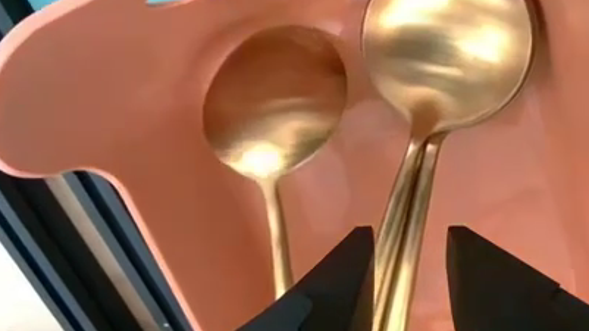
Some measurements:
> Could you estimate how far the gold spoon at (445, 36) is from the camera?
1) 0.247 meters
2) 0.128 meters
2
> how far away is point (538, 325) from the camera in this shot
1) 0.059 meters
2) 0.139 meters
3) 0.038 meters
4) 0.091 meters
1
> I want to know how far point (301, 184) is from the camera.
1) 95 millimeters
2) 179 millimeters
2
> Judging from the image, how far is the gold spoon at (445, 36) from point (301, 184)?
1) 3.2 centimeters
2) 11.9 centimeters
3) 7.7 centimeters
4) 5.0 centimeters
3
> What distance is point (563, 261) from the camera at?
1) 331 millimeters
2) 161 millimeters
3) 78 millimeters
2
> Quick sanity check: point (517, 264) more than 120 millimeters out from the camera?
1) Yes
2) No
2
